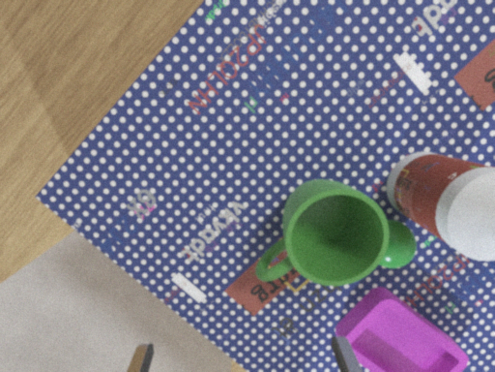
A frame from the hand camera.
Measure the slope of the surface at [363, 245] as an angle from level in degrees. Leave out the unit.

86

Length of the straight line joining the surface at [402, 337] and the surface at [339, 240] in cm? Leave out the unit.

13

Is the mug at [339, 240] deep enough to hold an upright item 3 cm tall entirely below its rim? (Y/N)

Y

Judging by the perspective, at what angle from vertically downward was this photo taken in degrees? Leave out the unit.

13

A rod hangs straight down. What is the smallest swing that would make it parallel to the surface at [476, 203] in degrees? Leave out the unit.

34

